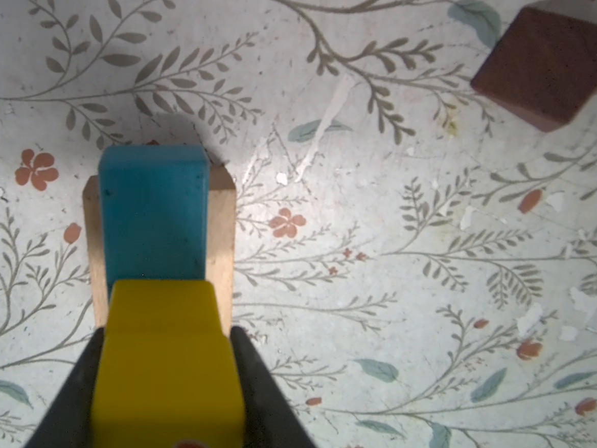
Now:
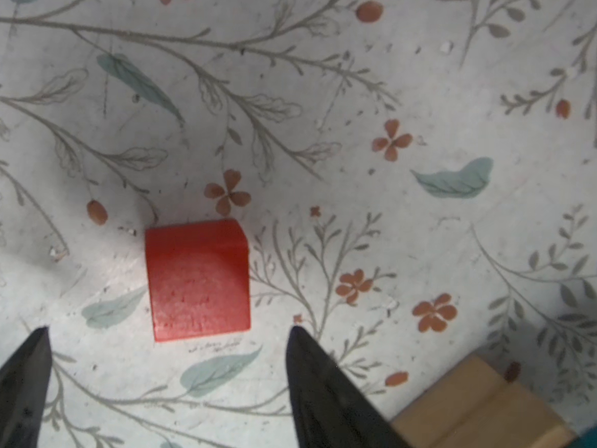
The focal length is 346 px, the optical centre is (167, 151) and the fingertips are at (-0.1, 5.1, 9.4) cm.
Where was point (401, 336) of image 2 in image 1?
[35, 205]
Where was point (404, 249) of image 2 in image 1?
out of view
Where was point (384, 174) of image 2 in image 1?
out of view
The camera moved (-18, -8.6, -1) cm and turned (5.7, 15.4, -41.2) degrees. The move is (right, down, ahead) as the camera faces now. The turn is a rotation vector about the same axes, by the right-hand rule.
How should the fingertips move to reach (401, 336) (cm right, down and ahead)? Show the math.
Same point in image 1: (35, 205)
Lens distortion: small
With the camera's turn undone = (35, 205) rotated by (-5.7, -15.4, 41.2) degrees = (-97, 95)
Disparity in x = -97 - 401 = -498 px
Pixels from centre = -97 - 167 = -264 px
Depth = (focal length * move right - pixels from centre * move ahead) / disparity = (346 * (-18) - (-264) * (-1)) / (-498) = (-6228 - 264) / (-498) = -6492 / (-498) = 13.0 cm
Right of the camera ≈ 8.8 cm
Down from the camera ≈ 6.5 cm
From the fingertips = (right, down, depth) - fingertips = (8.8, 6.5, 13.0) - (-0.1, 5.1, 9.4) = (8.9, 1.4, 3.6) cm
Would closing now pinch that exact spot? no
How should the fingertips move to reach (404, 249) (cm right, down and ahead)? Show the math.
Same point in image 1: out of view, so can't triangulate
Depth ≈ 12.1 cm
Right of the camera ≈ 8.3 cm
Down from the camera ≈ 3.2 cm
From the fingertips = (right, down, depth) - fingertips = (8.3, 3.2, 12.1) - (-0.1, 5.1, 9.4) = (8.4, -1.9, 2.7) cm
Would closing now pinch that exact spot? no
